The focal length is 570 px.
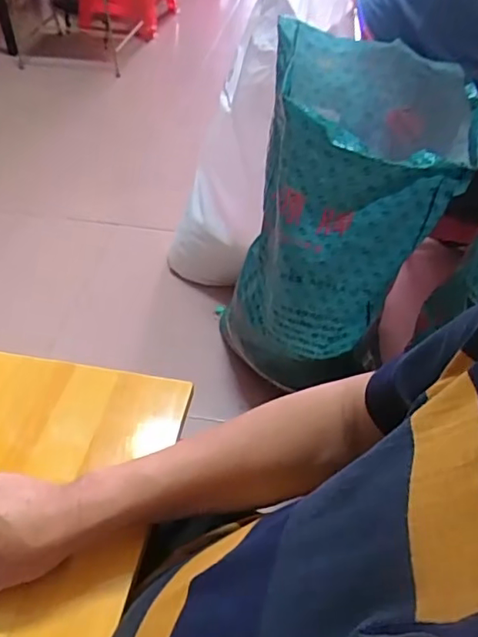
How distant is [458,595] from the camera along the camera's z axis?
213 millimetres

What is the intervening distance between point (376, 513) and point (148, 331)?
1.057m

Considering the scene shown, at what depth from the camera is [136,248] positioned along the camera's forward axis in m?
1.617

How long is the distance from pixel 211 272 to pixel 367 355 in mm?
471

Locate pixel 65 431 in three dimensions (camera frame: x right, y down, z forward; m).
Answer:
(-0.173, 0.112, 0.562)

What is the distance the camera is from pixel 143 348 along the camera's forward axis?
1288 millimetres

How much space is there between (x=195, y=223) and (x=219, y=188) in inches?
5.85

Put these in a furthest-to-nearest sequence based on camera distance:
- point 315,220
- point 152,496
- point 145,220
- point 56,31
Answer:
1. point 56,31
2. point 145,220
3. point 315,220
4. point 152,496

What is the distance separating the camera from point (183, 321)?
1310mm

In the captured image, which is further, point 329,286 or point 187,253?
point 187,253

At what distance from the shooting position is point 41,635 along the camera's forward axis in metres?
0.395

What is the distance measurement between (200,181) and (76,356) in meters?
0.475

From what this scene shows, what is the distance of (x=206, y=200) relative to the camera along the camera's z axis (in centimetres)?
123.9

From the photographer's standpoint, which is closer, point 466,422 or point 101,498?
point 466,422

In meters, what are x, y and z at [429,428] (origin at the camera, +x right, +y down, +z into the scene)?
(0.098, 0.057, 0.287)

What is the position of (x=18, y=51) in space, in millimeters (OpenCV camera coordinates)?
(-871, -1050, 2306)

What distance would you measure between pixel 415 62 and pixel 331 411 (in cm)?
62.3

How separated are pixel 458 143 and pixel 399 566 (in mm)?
739

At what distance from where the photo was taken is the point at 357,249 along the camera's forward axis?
80.3cm

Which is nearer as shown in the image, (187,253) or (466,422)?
(466,422)

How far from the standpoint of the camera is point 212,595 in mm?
323

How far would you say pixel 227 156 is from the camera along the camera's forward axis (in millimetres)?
1173

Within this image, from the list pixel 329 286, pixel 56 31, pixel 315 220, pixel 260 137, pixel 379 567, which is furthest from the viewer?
pixel 56 31
